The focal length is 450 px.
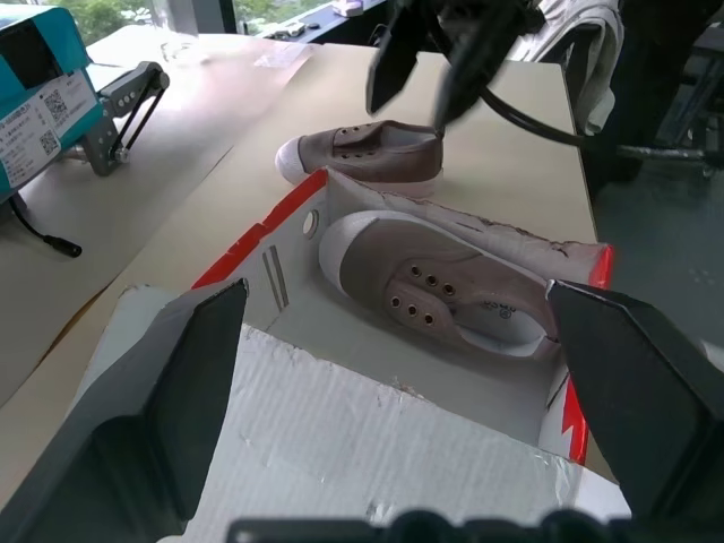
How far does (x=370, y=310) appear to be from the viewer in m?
0.316

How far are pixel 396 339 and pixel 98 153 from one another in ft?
1.103

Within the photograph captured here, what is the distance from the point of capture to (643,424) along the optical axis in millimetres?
71

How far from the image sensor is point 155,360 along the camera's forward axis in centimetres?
6.7

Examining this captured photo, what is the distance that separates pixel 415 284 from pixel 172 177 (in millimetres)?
283

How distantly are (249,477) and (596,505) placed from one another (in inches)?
5.25

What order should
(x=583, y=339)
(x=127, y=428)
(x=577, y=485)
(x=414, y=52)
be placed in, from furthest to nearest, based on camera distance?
(x=414, y=52) → (x=577, y=485) → (x=583, y=339) → (x=127, y=428)

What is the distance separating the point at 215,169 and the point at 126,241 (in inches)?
4.72

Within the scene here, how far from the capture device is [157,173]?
0.438 metres

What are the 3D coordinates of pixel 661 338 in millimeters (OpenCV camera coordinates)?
(49, 11, 71)

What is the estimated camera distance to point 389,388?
188 mm

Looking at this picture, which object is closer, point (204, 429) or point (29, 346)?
point (204, 429)

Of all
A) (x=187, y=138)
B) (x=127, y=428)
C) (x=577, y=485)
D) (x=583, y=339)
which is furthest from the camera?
(x=187, y=138)

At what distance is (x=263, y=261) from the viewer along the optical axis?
28.7 cm

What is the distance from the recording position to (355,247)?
29.6 centimetres

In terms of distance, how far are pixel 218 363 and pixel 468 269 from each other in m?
0.216

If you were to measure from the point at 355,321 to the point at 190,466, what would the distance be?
241 millimetres

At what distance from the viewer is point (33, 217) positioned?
387 mm

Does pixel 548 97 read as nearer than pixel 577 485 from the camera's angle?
No

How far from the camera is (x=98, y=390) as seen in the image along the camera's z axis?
0.065m

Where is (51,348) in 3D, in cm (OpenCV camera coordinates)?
(-20.7, 5.0, 29.5)

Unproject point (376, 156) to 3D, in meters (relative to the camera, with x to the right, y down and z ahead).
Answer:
(0.014, -0.109, 0.413)

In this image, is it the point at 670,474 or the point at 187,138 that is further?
the point at 187,138
